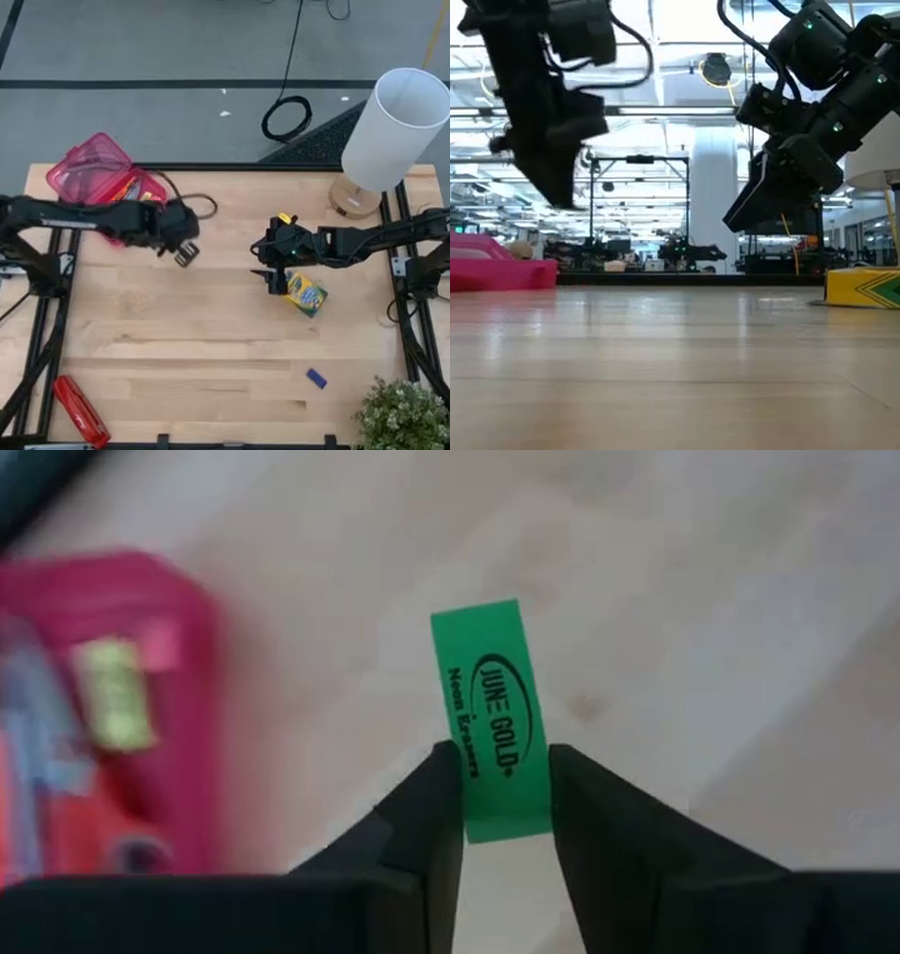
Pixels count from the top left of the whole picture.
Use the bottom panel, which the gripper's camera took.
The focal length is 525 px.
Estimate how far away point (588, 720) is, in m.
0.20
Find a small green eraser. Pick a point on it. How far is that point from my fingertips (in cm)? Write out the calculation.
Where the fingertips would meet: at (508, 769), depth ≈ 11.0 cm
Small green eraser: at (495, 713), depth ≈ 10.2 cm
Forward = object depth - fingertip depth = 10.2 - 11.0 = -0.8 cm
Right of the fingertips ≈ -0.3 cm
Down from the fingertips ≈ -1.2 cm
Distance = √(forward² + right² + down²) = √((-0.8)² + (-0.3)² + (-1.2)²) = 1.5 cm
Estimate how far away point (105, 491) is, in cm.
25.2
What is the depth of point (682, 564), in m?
0.21
